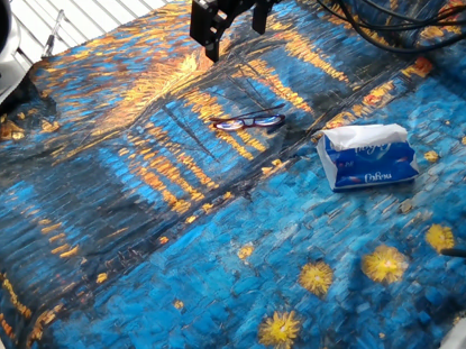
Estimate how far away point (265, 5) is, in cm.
70.3
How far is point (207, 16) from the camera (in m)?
0.641
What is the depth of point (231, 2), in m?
0.659
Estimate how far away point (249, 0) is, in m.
0.682
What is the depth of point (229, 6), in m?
0.661
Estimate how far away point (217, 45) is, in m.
0.696
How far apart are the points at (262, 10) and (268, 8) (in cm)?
1.2
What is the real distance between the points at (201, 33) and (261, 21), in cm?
12.2
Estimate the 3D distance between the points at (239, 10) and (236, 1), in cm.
2.6
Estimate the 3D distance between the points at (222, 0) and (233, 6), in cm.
1.9
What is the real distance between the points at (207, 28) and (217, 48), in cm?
5.0
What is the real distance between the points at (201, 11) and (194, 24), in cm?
3.1
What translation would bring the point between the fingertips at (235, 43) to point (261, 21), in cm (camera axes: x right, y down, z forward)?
3.7, -3.1, 0.1
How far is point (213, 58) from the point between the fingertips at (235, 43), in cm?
4.9
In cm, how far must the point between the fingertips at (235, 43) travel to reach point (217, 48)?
5.1
